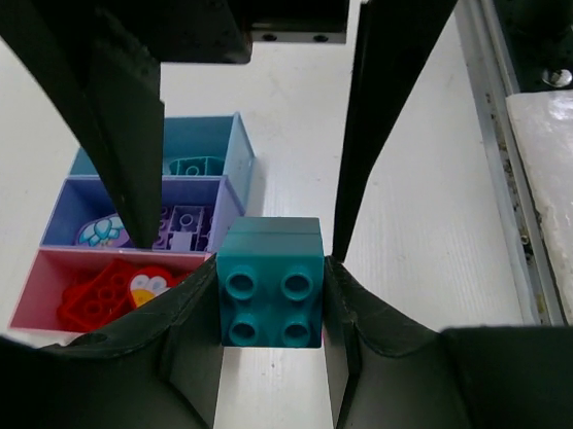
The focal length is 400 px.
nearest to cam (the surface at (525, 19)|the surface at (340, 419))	surface at (340, 419)
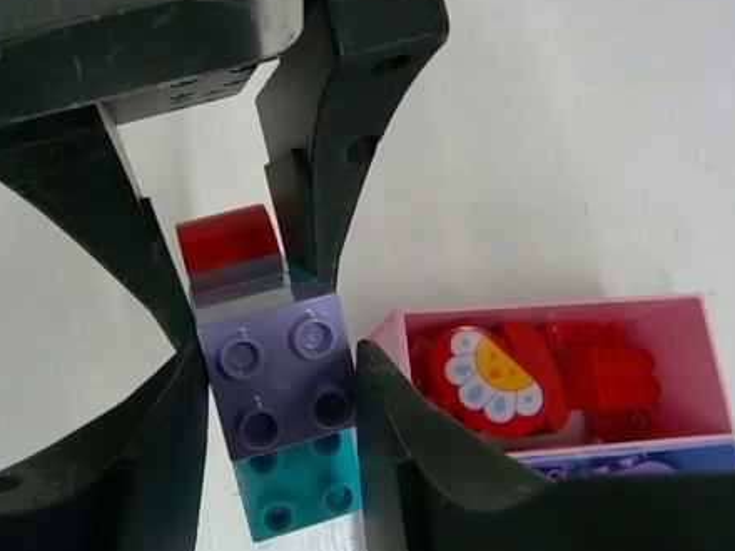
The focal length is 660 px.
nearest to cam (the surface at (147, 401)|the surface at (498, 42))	surface at (147, 401)
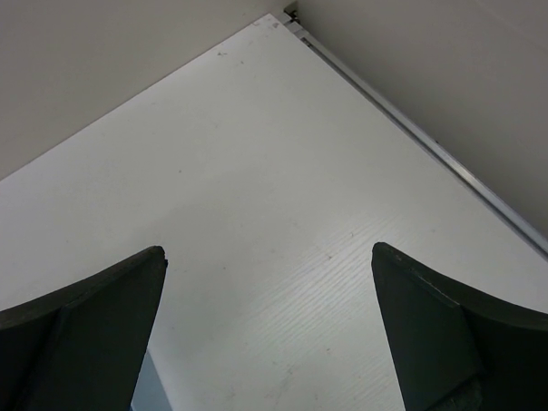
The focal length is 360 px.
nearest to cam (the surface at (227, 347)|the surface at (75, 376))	surface at (75, 376)
